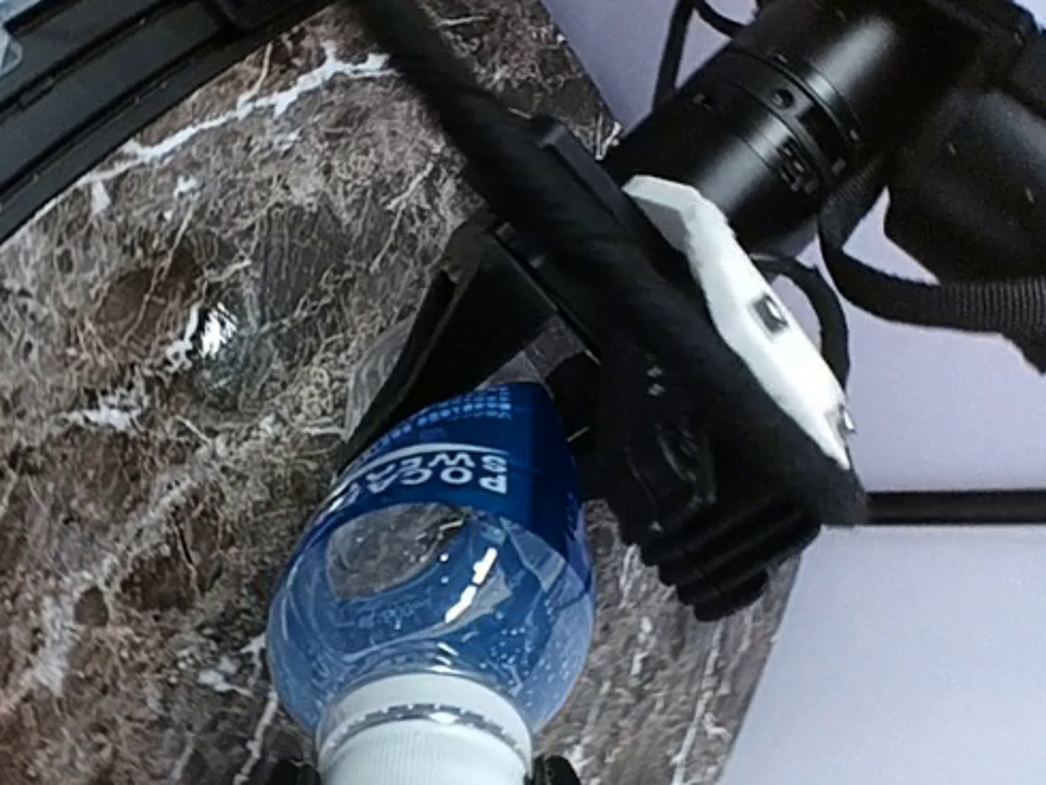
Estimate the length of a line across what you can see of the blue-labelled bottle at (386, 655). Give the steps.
True size ≈ 5.8 cm
Opposite edges: (272, 655), (585, 655)
Size in the image = 585 − 272 = 313 px
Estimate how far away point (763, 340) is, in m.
0.097
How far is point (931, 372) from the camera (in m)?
0.580
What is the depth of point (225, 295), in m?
0.317
